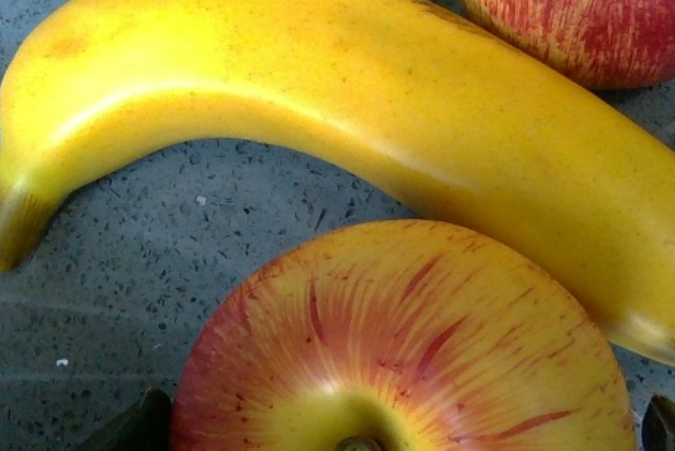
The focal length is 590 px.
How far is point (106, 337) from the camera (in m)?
0.160
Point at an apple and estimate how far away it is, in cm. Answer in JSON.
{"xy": [402, 441], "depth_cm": 7.5}
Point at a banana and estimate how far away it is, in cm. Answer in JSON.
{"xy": [327, 63], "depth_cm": 11.3}
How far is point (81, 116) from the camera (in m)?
0.134
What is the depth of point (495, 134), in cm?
10.5
